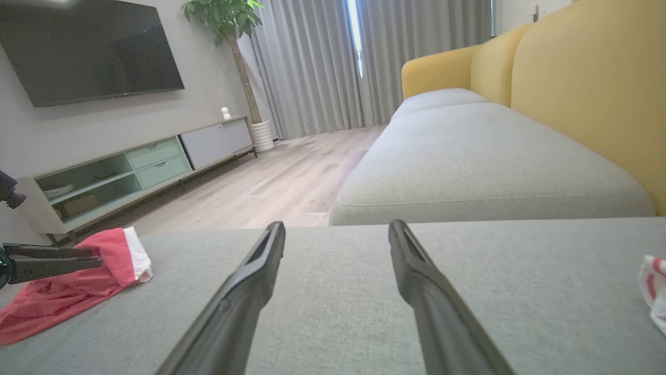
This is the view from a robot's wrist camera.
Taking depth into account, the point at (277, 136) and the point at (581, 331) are 4160 mm apart.
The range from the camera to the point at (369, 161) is 699 mm.
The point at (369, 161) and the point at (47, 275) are 635 mm apart.
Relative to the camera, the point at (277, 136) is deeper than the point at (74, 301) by 3708 mm.
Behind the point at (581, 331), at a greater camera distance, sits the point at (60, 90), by 1438 mm.
